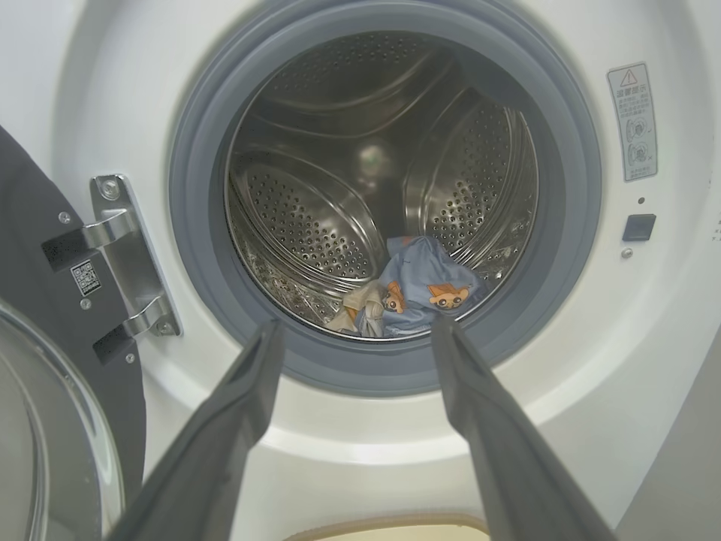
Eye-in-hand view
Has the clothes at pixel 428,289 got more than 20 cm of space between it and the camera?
yes
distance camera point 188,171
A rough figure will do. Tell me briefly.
Its depth is about 26 cm.
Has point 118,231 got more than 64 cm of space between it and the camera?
no
